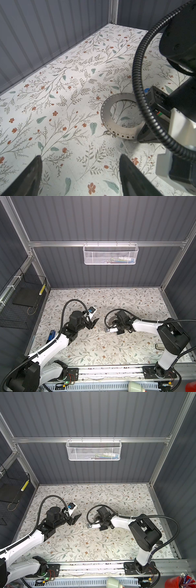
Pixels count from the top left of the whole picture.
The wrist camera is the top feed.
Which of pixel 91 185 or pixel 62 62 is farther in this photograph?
pixel 62 62

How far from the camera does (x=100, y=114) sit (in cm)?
32.1

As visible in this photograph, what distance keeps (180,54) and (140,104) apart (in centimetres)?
6.5

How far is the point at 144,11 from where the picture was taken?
2.097 feet

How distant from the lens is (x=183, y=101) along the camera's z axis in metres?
0.181

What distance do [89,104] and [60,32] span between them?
0.390m

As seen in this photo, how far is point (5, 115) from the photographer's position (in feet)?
1.050

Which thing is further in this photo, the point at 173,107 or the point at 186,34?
the point at 173,107

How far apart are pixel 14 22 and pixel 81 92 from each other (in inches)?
13.24

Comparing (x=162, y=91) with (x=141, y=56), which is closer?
(x=141, y=56)

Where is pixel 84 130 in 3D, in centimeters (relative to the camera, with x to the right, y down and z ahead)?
(-3.8, 8.1, 29.2)

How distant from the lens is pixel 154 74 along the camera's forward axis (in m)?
0.411

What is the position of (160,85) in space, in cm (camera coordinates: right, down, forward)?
(18.9, -3.6, 38.1)

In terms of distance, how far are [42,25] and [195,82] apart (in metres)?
0.518

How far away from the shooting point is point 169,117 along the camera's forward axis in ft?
0.601

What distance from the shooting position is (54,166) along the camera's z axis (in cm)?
24.0

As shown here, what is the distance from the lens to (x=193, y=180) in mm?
125
